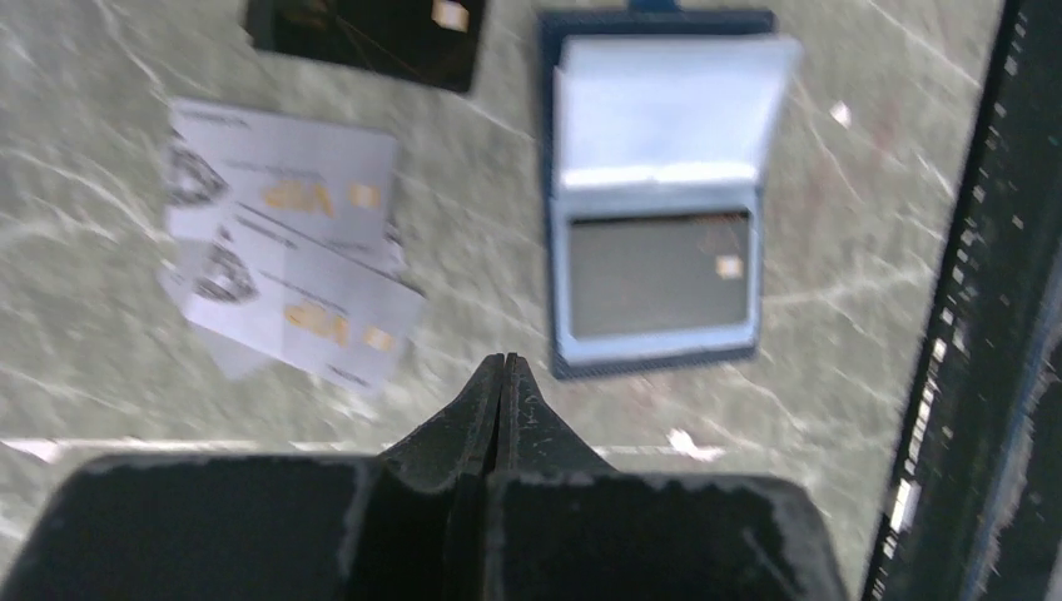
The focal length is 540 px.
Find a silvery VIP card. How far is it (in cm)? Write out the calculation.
Pixel: (307, 169)
Edge pixels: (166, 166), (389, 190)
Size in the image = √((389 − 166)² + (190 − 166)²) = 224 px
True size ≈ 8.7 cm
Depth = focal length × true size ÷ size in the image = 540 × 8.7 ÷ 224 = 21.0 cm
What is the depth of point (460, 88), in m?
0.224
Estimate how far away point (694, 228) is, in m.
0.241
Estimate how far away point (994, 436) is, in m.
0.306
